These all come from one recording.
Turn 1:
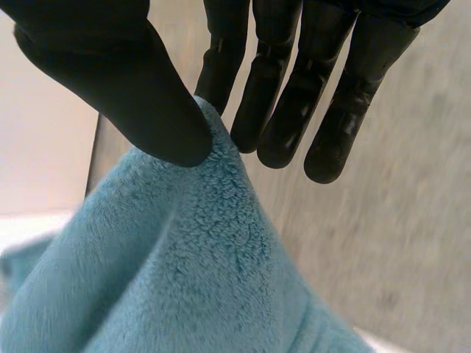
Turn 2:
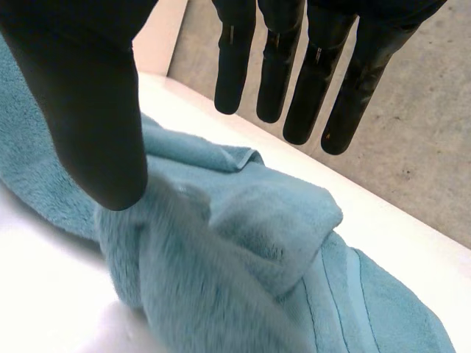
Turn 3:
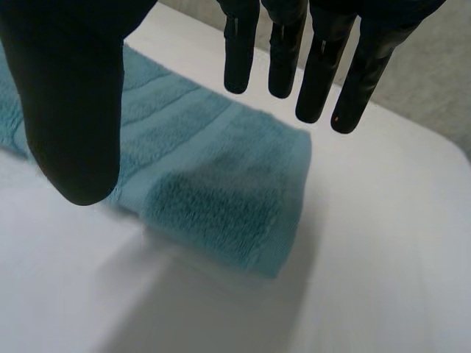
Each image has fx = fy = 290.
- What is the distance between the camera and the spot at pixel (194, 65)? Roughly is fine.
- approx. 47 centimetres
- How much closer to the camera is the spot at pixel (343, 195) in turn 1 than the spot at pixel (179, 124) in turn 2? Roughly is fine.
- 11 centimetres
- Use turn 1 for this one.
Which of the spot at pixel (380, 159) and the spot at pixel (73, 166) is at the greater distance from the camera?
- the spot at pixel (73, 166)
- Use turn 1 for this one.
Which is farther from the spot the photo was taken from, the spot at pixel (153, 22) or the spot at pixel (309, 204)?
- the spot at pixel (153, 22)
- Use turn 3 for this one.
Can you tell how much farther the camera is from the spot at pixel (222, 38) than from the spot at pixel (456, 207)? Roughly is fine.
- approx. 21 centimetres
